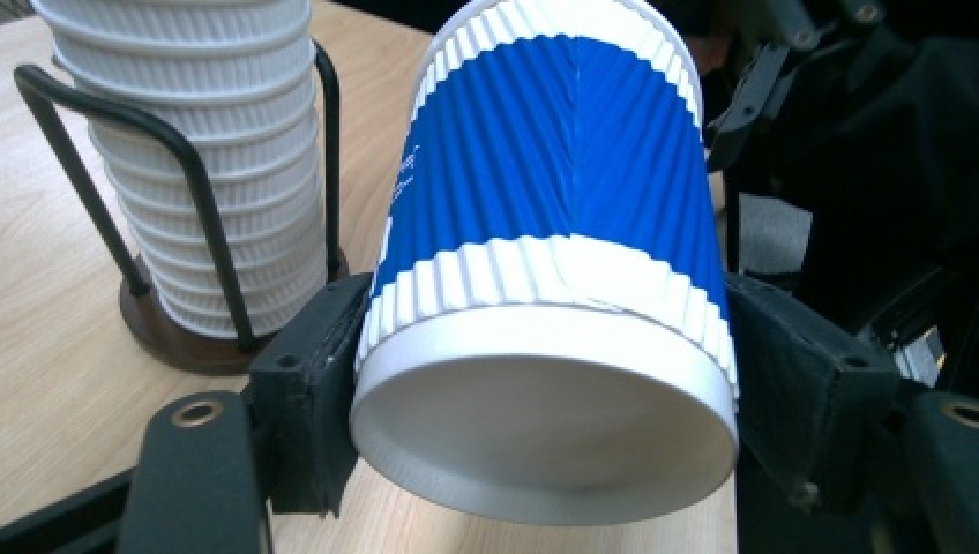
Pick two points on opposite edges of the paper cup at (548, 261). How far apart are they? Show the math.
True size ≈ 5.2 cm
Edges: (379, 261), (719, 261)
Size in the image = 719 − 379 = 340 px
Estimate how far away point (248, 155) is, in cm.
17.3
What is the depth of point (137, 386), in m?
0.221
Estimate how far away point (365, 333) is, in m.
0.072
